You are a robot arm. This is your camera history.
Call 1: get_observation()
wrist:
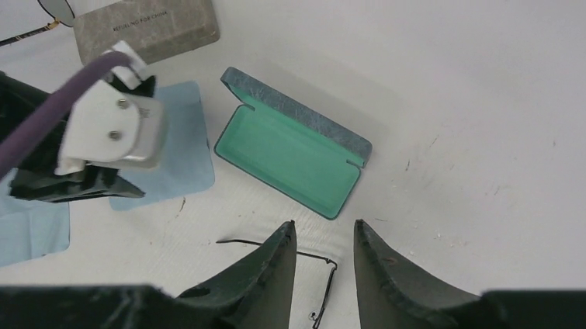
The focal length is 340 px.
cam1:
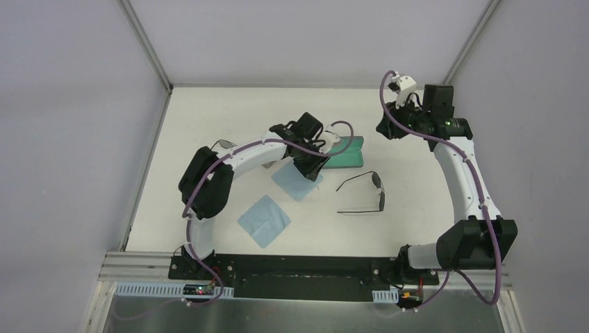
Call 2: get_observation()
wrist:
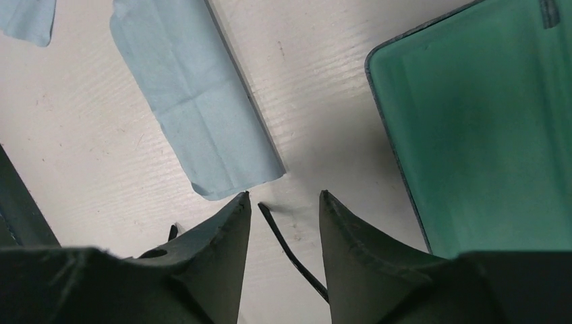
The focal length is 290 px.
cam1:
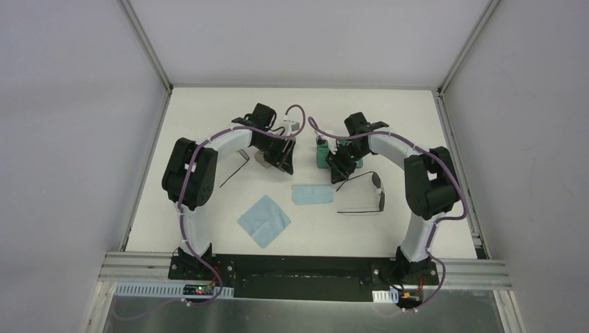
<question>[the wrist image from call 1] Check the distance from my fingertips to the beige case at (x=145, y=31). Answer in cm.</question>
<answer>37 cm</answer>
